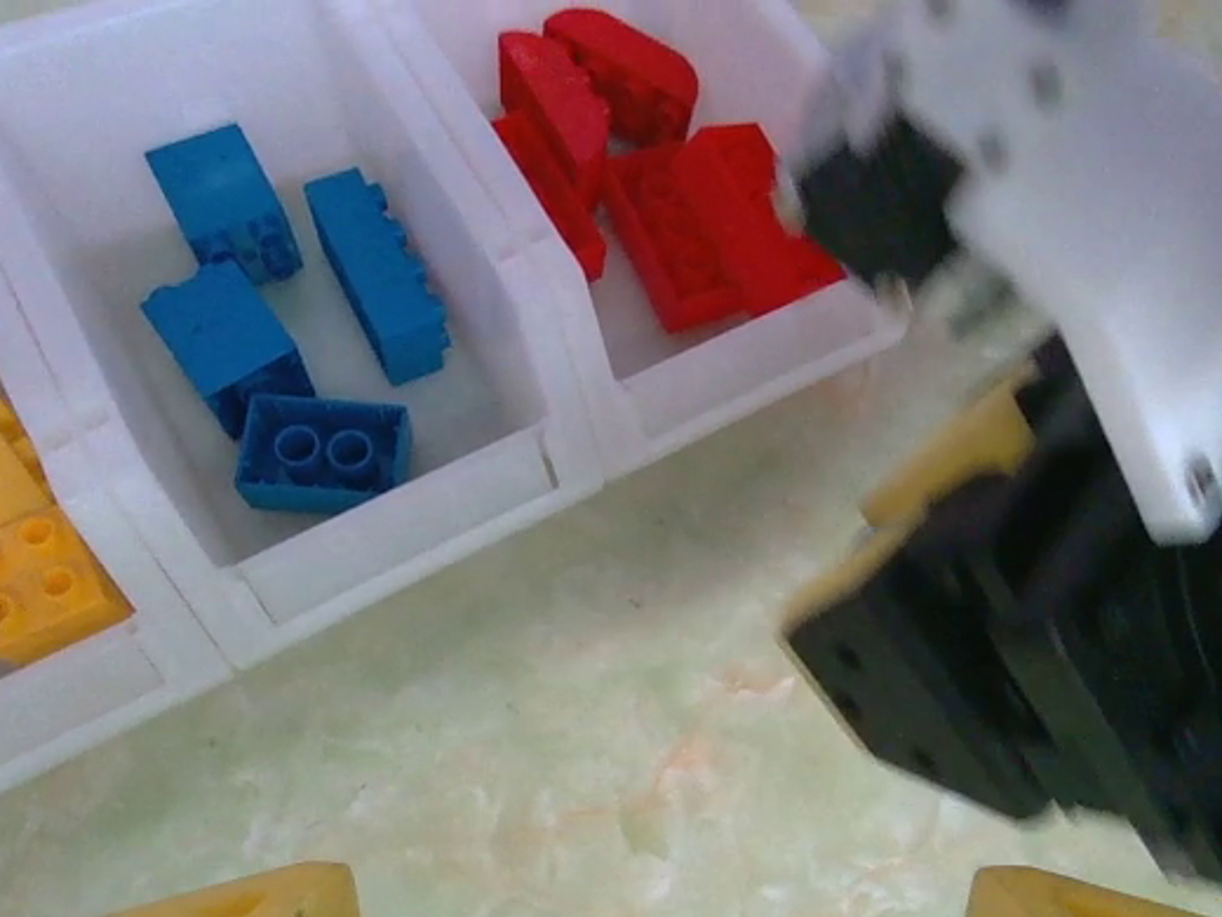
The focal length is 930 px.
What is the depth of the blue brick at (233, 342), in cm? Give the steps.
True span ~ 3.2 cm
Edge pixels: (186, 375), (273, 315)
Apparent span = sqrt((273 - 186)**2 + (375 - 315)**2) = 106 px
Depth = focal length * true span / apparent span = 930 * 3.2 / 106 = 28.1 cm
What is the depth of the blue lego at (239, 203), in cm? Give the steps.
True span ~ 3.0 cm
Edge pixels: (184, 231), (271, 188)
Apparent span = sqrt((271 - 184)**2 + (231 - 188)**2) = 97 px
Depth = focal length * true span / apparent span = 930 * 3.0 / 97 = 28.8 cm
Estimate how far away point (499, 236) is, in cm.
25.2
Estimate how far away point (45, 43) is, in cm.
25.3
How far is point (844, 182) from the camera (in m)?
0.121
